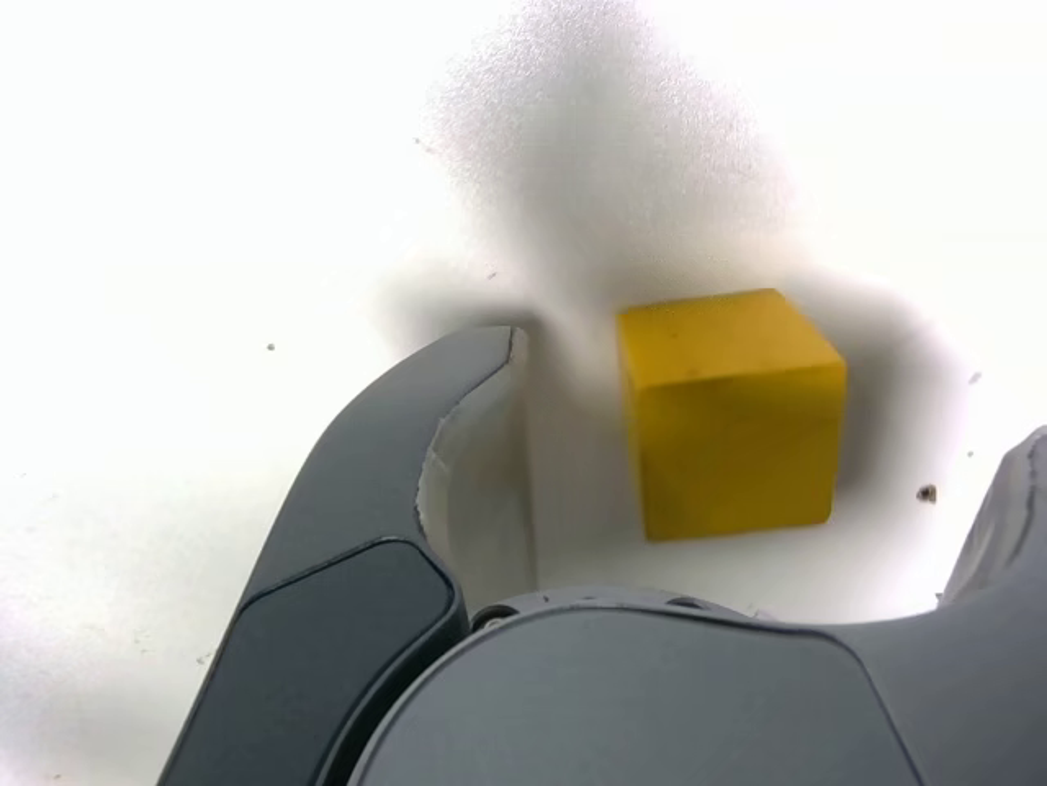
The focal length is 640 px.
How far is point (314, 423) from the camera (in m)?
0.176
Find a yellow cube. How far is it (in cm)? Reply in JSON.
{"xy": [736, 383], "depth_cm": 12.3}
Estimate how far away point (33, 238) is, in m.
0.153
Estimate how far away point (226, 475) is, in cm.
18.6
